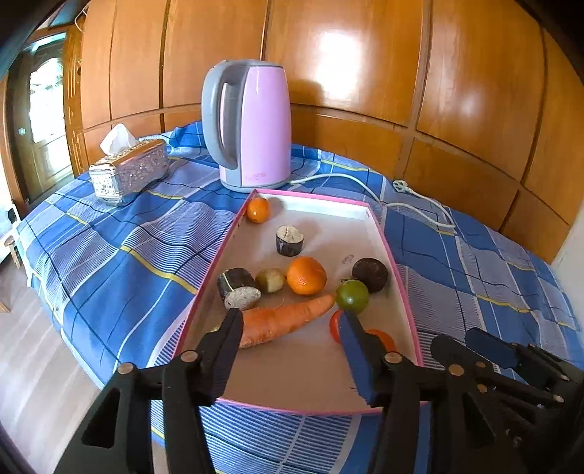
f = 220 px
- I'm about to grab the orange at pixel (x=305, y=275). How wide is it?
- 0.039 meters.
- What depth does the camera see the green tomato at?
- 0.196 meters.
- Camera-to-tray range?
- 0.161 meters.
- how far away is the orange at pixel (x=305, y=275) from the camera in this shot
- 0.207 meters.
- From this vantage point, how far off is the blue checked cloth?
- 0.213 meters.
